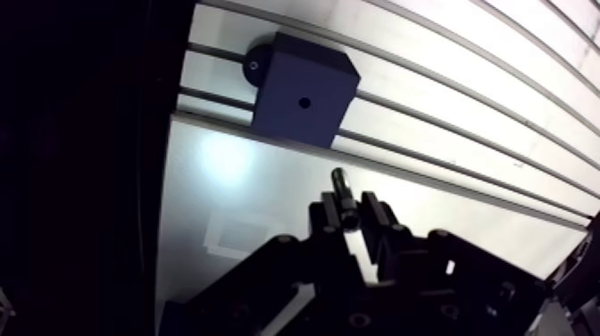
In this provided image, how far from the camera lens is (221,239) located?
1.522 feet

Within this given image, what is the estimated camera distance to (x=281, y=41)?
28.7 centimetres

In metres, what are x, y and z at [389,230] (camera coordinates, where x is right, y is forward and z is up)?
(0.042, 0.135, -0.024)

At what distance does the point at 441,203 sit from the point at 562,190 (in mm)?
264

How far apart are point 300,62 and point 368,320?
0.223 metres

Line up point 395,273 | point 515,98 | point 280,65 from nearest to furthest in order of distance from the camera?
1. point 395,273
2. point 280,65
3. point 515,98

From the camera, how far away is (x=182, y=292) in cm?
54.1

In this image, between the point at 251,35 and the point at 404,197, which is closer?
the point at 251,35

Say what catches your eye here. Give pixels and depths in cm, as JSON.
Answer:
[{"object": "slotted table", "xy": [463, 134], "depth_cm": 39.0}, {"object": "dark blue block", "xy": [302, 88], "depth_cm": 27.8}]

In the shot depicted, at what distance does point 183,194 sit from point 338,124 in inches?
8.68

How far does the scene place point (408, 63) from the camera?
0.339m

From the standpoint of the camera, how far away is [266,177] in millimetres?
405

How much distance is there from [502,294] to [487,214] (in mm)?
424

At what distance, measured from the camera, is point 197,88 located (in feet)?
1.137

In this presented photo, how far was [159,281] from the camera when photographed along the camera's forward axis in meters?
0.522

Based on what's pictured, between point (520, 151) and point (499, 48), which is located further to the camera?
point (520, 151)

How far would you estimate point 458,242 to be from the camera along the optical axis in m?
0.122

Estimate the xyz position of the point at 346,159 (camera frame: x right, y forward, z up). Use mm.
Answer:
(70, 398, 14)
